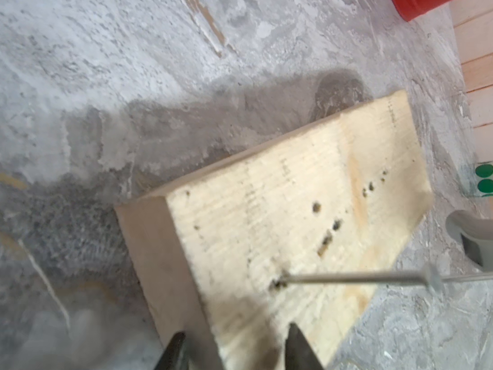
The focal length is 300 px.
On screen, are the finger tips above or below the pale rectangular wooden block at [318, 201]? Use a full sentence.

In the picture, the finger tips are below the pale rectangular wooden block at [318, 201].

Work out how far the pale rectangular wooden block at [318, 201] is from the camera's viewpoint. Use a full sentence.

The depth at the pale rectangular wooden block at [318, 201] is 12.2 cm.

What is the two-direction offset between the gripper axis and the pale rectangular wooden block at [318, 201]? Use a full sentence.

Centering the claw on the pale rectangular wooden block at [318, 201] means moving it 3.3 cm right and 2.2 cm up.

